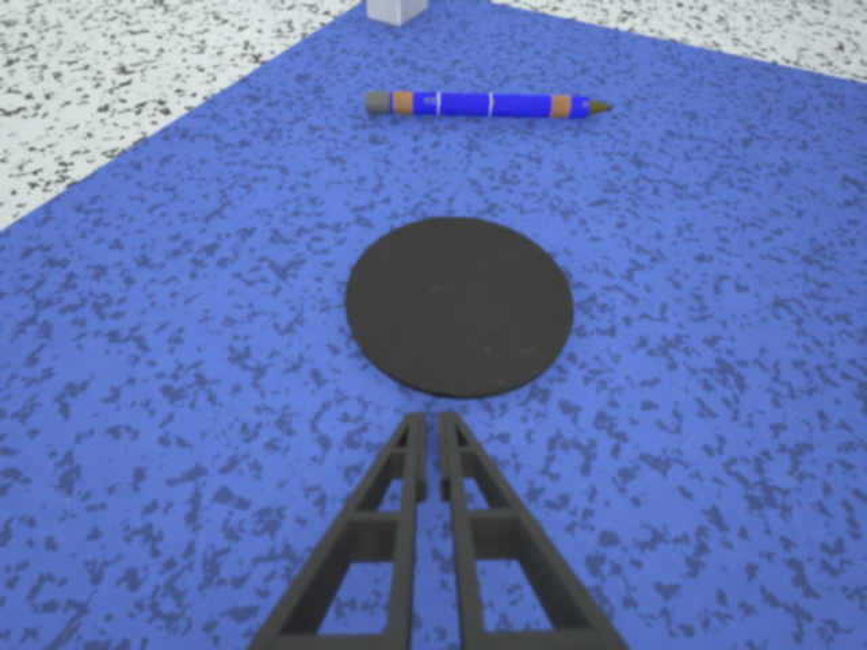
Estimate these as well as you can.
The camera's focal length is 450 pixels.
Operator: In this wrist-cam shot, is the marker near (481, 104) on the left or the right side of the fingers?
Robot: right
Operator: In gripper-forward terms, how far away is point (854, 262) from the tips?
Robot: 2.5 inches
